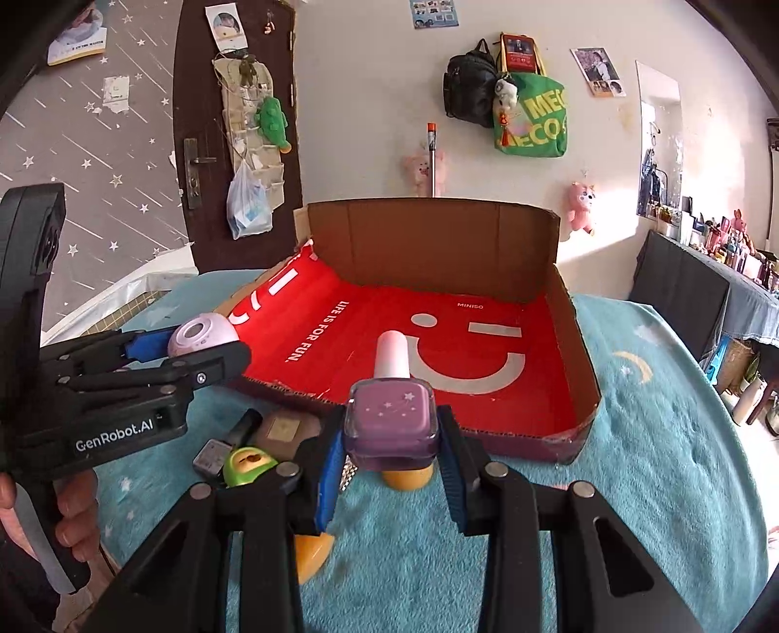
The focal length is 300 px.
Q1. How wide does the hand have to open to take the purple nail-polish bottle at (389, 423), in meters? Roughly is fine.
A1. About 0.03m across.

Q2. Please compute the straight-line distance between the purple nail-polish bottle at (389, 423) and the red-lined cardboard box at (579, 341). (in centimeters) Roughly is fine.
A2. They're about 18cm apart.

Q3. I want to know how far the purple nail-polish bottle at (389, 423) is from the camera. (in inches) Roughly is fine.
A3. Approximately 4in.

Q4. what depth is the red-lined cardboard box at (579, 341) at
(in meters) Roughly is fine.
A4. Its depth is about 0.20m.

